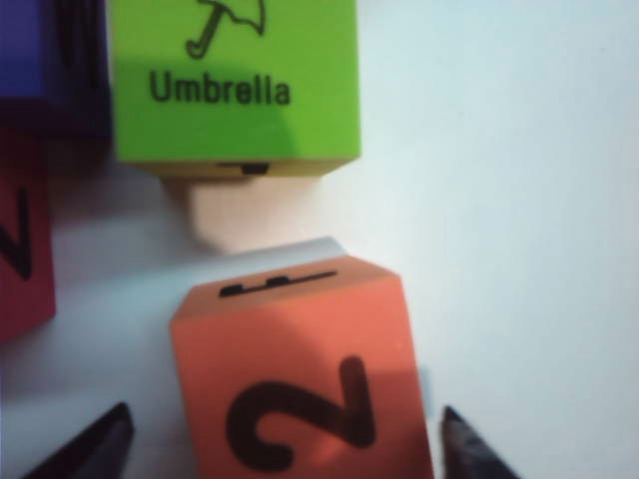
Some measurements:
Q: What forward advance puts the fingertips level with the purple cube at 54,72? Report lengths in meters.
A: The purple cube at 54,72: 0.032 metres.
Q: Up or down from the gripper's aim in the wrist cam: how far to the purple cube at 54,72? Report lengths in meters.
A: Should be 0.064 metres up.
Q: How far would my fingertips travel in a straight line to get to the lime-green cube at 232,87? Report lengths in meters.
A: Close to 0.070 metres.
Q: What's the straight-line gap from fingertip to the orange block at 296,356? Report lengths in meters.
A: About 0.015 metres straight-line.
Q: need to line the fingers up with the purple cube at 54,72, which way, left or right?
A: That's left.
